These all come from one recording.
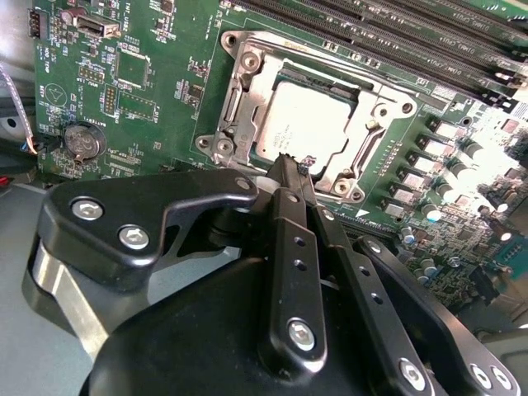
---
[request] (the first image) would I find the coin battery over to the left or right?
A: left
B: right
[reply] A: left
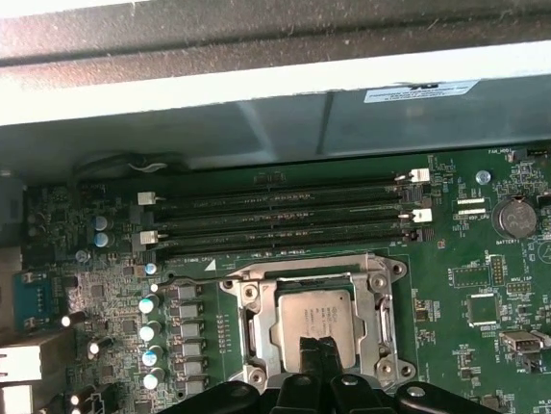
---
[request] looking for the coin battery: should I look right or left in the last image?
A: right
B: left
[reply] A: right
